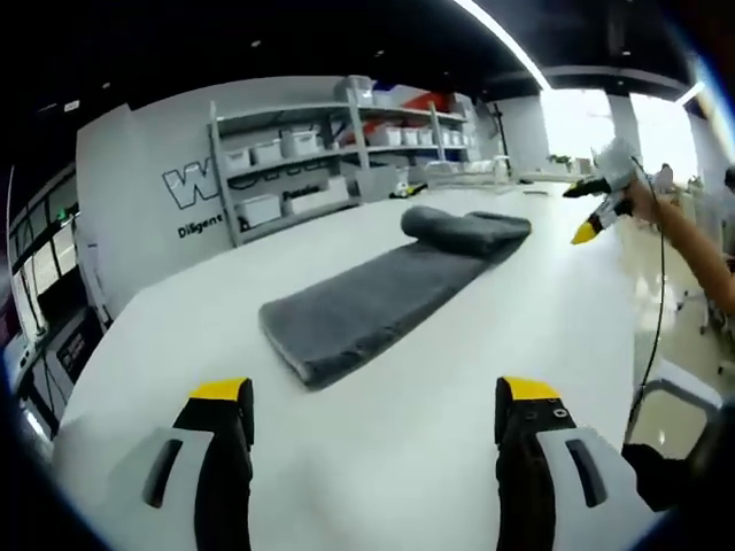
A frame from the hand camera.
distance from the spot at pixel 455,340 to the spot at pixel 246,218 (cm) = 234.7
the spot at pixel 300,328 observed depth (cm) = 24.7
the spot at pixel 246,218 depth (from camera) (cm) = 207.2
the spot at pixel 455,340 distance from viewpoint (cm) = 19.8
